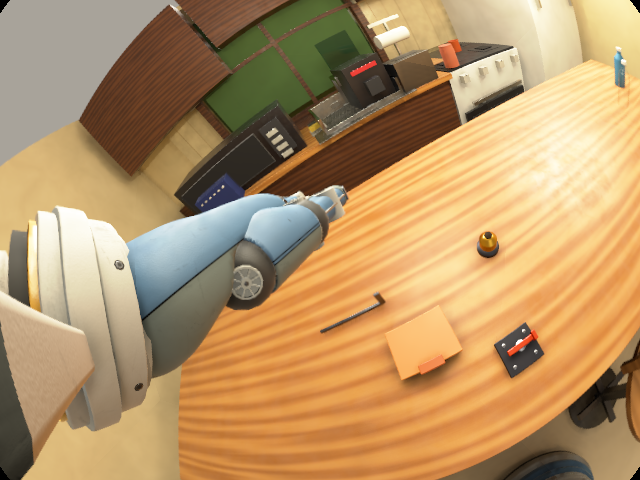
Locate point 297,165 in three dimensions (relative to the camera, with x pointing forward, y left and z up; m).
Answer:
(1.444, 0.143, 0.472)

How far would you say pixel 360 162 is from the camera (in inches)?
59.26

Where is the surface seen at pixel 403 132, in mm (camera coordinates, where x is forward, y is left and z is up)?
(1403, -559, 719)

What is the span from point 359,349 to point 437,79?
158.5 cm

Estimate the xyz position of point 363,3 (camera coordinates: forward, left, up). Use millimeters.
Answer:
(1391, -407, 2214)

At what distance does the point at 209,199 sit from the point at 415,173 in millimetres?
1225

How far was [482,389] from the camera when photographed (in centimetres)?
29.7

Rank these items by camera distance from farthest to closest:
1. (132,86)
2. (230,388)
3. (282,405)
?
(132,86) → (230,388) → (282,405)

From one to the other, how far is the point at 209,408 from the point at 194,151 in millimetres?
2299

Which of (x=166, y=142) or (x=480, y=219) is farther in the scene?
(x=166, y=142)

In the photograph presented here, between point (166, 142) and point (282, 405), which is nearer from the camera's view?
point (282, 405)

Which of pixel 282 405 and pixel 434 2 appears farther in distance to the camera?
pixel 434 2

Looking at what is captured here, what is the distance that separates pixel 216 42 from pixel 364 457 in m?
2.295

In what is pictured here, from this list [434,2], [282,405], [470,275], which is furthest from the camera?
[434,2]

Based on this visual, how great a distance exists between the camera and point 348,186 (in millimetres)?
1611

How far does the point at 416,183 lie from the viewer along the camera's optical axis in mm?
711

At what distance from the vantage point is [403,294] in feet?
1.699

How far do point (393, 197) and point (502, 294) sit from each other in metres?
0.454

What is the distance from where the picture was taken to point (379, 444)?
1.078 ft

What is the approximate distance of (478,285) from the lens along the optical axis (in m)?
0.423

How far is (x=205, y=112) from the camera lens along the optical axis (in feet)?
5.753

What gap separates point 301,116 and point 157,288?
2226mm

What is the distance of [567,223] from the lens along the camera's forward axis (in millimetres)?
342
